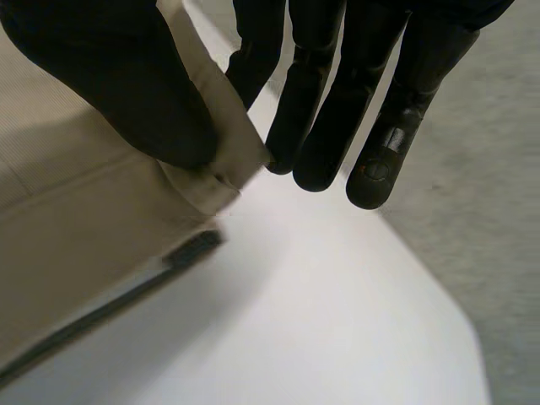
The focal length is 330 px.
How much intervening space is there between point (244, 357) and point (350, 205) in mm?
363

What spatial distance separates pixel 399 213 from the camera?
0.608 metres

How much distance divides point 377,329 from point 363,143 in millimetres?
344

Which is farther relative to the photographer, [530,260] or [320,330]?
[530,260]

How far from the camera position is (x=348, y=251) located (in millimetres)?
428

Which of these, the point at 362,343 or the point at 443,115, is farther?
the point at 443,115

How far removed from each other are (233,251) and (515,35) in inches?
20.24

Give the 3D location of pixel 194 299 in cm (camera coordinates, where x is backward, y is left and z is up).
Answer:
(-22.5, 4.9, -6.7)

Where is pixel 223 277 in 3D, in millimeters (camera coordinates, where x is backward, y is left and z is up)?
(-252, 33, -59)

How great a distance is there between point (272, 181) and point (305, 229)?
70 millimetres

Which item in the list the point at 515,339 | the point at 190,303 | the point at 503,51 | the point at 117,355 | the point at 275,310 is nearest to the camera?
the point at 117,355

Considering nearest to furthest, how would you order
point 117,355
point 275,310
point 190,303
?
point 117,355 → point 190,303 → point 275,310

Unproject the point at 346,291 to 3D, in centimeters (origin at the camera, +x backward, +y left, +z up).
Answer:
(-36.7, -8.8, -10.1)

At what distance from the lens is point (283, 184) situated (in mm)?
419

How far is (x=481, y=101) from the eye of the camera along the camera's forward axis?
20.07 inches

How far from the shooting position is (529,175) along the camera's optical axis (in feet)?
1.666

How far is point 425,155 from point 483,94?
0.122 metres

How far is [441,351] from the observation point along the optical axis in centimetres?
45.9

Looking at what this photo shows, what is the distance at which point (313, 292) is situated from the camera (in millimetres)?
322

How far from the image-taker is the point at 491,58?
49.1 cm

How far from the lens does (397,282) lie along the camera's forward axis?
484mm

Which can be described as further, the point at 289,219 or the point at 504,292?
the point at 504,292

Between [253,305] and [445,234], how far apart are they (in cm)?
46.1
